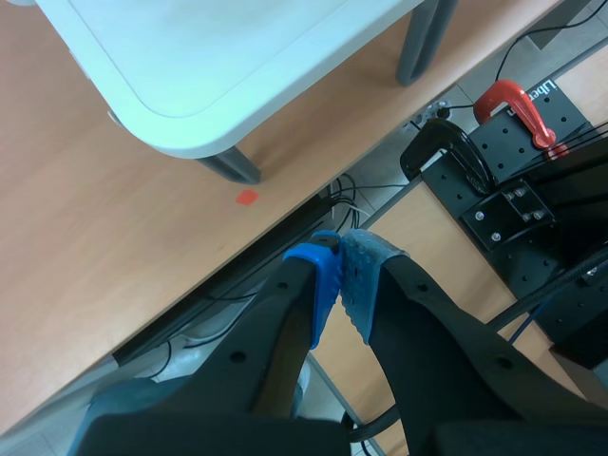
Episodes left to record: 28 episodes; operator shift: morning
Query: How far into the scene is the red clamp at column 513, row 104, counting from the camera, in cm?
Result: 44 centimetres.
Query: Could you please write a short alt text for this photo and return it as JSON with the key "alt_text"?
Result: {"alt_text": "View from a gripper camera above a wooden table, with a white plastic object on legs and black robotic equipment nearby."}
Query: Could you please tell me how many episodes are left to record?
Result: 28 episodes
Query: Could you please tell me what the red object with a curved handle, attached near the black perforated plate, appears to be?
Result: A clamp
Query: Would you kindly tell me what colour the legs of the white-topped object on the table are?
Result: The legs are grey.
Query: depth from camera for the spot at column 456, row 389
(in cm)
Result: 7 centimetres.
